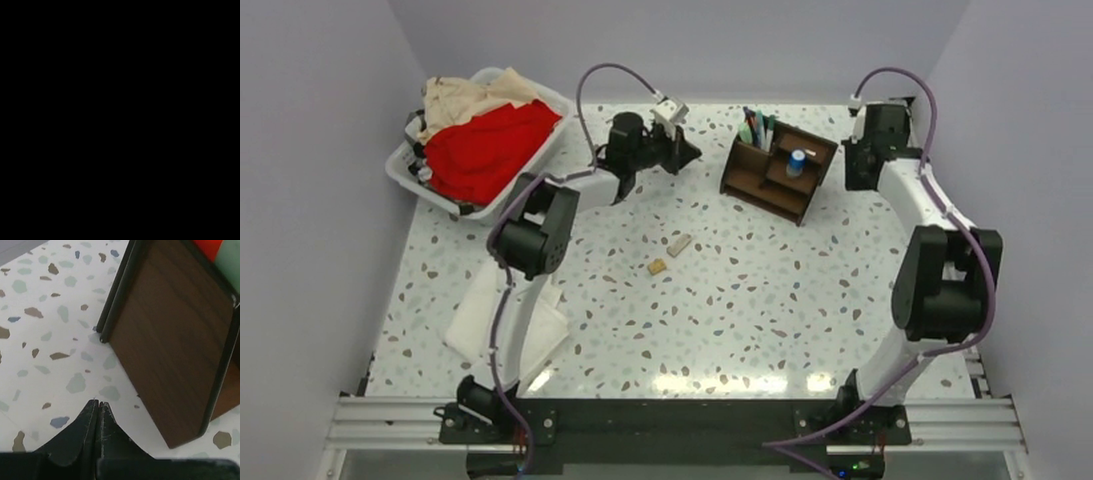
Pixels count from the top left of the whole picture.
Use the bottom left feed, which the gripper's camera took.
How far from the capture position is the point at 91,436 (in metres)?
0.089

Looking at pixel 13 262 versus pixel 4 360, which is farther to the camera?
pixel 13 262

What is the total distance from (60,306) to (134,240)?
0.417 ft

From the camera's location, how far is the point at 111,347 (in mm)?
254

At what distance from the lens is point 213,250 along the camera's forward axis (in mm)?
132

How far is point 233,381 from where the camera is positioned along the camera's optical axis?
0.211 meters

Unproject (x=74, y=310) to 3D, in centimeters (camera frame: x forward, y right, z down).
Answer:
(26.9, -5.0, -5.4)

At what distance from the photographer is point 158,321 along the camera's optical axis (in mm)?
175

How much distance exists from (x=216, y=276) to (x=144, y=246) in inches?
2.25

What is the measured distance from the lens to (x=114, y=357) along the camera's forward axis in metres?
0.249

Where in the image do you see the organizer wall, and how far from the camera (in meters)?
[178,334], 0.161 meters

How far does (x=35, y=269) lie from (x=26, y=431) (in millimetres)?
193

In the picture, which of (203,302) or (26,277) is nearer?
(203,302)

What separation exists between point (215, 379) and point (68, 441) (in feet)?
0.321

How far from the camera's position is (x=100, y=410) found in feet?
0.404

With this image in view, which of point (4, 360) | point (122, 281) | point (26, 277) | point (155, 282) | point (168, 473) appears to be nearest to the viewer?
point (168, 473)

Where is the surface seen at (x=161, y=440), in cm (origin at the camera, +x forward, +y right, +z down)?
(21.4, 3.6, 7.1)

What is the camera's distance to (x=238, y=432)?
0.238m
